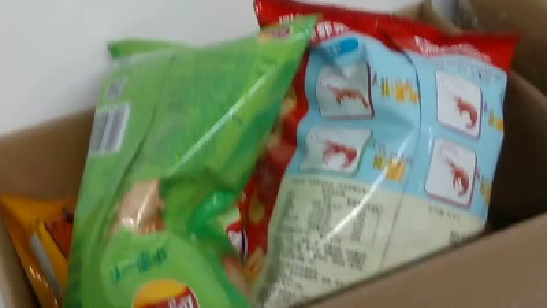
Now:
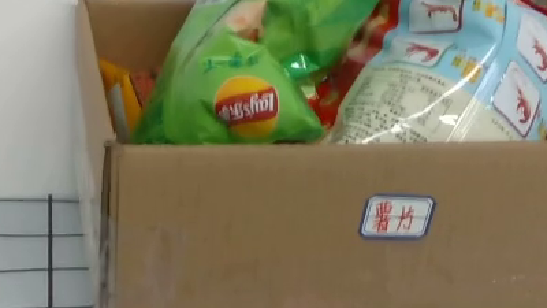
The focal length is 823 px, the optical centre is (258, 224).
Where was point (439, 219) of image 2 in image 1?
out of view
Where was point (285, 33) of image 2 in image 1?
[188, 189]
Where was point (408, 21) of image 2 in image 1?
[318, 105]
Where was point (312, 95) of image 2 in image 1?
[237, 217]
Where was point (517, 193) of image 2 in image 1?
[471, 292]
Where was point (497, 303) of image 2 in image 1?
out of view
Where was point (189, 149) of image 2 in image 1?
out of view
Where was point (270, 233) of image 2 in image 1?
out of view
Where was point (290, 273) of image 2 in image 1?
out of view
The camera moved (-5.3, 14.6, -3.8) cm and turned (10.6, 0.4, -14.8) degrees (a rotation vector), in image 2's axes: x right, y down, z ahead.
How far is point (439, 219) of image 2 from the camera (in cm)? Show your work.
Match in image 1: out of view, so can't triangulate
Depth ≈ 41.9 cm
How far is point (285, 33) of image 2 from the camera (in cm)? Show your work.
Match in image 1: (188, 189)
Lens distortion: small
With the camera's turn undone = (188, 189) rotated by (-10.6, -0.4, 14.8) degrees = (173, 323)
Parallax in y = 323 − 33 = 290 px
Pixels from centre = 323 − 224 = 99 px
Depth = (focal length × move down − pixels from centre × move ahead) ÷ parallax = (823 × 14.6 − 99 × (-3.8)) ÷ 290 = (12015.8 − (-376.2)) ÷ 290 = 12392 ÷ 290 = 42.7 cm
